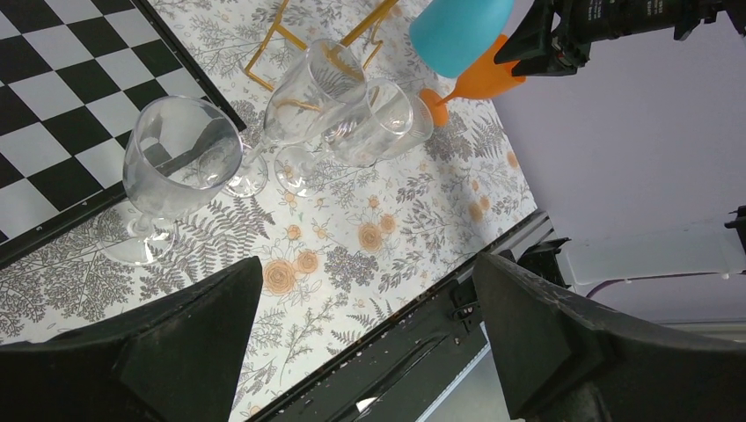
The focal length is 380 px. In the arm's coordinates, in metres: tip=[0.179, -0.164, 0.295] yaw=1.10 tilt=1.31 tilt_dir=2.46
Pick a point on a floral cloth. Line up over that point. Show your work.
Floral cloth: at (355, 245)
Spot straight below the gripper: (187, 316)
Offset right in the image ≈ 0.195 m
Offset up in the image ≈ 0.106 m
Image right, in the arm's axes = (cos(yaw), sin(yaw)) = (cos(1.10), sin(1.10)) = (0.454, 0.891)
Image up, in the arm's axes = (-sin(yaw), cos(yaw)) = (-0.891, 0.454)
Move = offset right × image right + offset up × image up = 0.195 × (0.454, 0.891) + 0.106 × (-0.891, 0.454) = (-0.006, 0.222) m
Target = tip + move = (0.179, -0.164) + (-0.006, 0.222) = (0.173, 0.058) m
Distance to move = √((-0.006)² + 0.222²) = 0.222 m
Lined up before moving (within 0.02 m)? 0.222 ≥ 0.02, so no
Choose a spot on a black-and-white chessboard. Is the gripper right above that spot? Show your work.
Black-and-white chessboard: at (89, 61)
Spot straight below the gripper: (187, 316)
Offset right in the image ≈ -0.129 m
Offset up in the image ≈ 0.220 m
Image right, in the arm's axes = (cos(yaw), sin(yaw)) = (cos(1.10), sin(1.10)) = (0.454, 0.891)
Image up, in the arm's axes = (-sin(yaw), cos(yaw)) = (-0.891, 0.454)
Move = offset right × image right + offset up × image up = -0.129 × (0.454, 0.891) + 0.220 × (-0.891, 0.454) = (-0.255, -0.015) m
Target = tip + move = (0.179, -0.164) + (-0.255, -0.015) = (-0.076, -0.179) m
Distance to move = √((-0.255)² + (-0.015)²) = 0.255 m
Lined up (within 0.02 m)? 0.255 ≥ 0.02, so no
